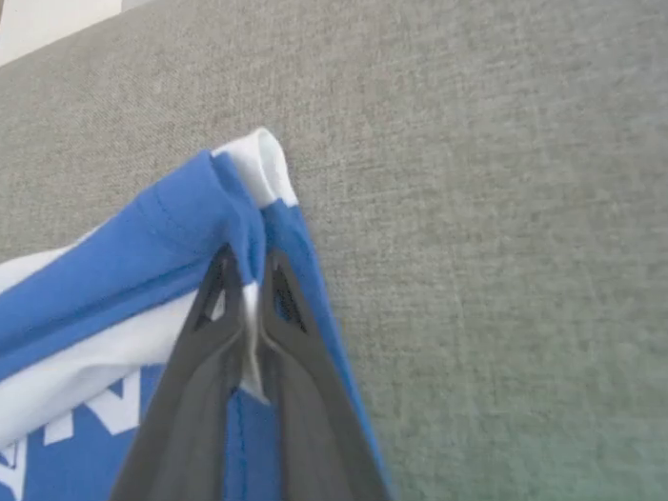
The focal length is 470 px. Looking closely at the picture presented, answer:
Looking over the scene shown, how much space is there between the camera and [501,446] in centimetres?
9.0

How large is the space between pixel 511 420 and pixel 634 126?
0.057 m

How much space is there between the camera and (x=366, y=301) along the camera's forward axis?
10.2 cm

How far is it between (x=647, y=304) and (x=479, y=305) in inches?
0.99

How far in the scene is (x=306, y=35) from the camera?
4.87 inches

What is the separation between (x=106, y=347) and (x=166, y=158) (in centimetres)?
5.4

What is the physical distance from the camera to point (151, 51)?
14.2 cm

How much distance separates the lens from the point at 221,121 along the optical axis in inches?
4.91

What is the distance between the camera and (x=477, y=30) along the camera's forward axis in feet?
0.358

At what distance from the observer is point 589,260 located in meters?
0.093

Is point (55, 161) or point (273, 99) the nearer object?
point (273, 99)

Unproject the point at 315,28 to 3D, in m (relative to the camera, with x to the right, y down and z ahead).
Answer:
(-0.004, -0.059, 0.123)

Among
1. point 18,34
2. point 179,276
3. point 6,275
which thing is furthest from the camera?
point 18,34

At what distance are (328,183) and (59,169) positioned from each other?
95 mm

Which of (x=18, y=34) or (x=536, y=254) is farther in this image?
(x=18, y=34)

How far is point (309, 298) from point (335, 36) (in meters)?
0.068

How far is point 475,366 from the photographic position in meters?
0.094

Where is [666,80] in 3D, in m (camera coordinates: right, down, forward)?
(0.060, -0.031, 0.096)

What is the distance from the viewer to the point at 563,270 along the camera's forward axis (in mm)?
94

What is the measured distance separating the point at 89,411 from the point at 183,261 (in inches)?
1.85

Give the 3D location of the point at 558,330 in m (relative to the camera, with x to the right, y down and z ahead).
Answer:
(0.038, 0.013, 0.092)

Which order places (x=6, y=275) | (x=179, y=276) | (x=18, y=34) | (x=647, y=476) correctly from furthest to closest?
1. (x=18, y=34)
2. (x=6, y=275)
3. (x=179, y=276)
4. (x=647, y=476)

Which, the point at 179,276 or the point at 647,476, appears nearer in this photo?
the point at 647,476
